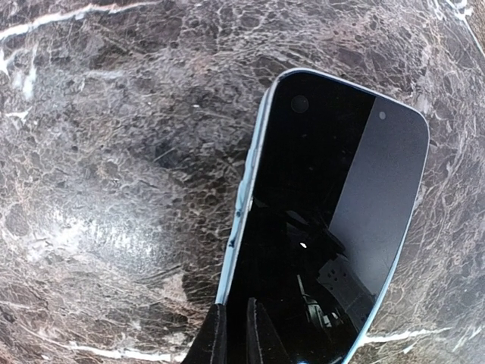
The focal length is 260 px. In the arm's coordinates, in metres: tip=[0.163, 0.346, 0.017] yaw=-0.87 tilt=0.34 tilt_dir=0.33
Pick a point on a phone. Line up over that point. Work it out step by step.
Phone: at (336, 159)
Spot straight below the gripper: (232, 296)
Gap right in the image ≈ 0.035 m
Gap up in the image ≈ 0.060 m
Image right, in the arm's axes = (cos(yaw), sin(yaw)) = (cos(-0.87), sin(-0.87)) = (0.645, -0.764)
Image up, in the arm's axes = (-sin(yaw), cos(yaw)) = (0.764, 0.645)
Move = gap right · image right + gap up · image up = 0.035 · (0.645, -0.764) + 0.060 · (0.764, 0.645) = (0.068, 0.012) m
Goal = tip + move = (0.163, 0.346) + (0.068, 0.012) = (0.231, 0.358) m
Length of the move = √(0.068² + 0.012²) = 0.069 m
Lined up before the move (within 0.02 m)? 0.069 ≥ 0.02, so no
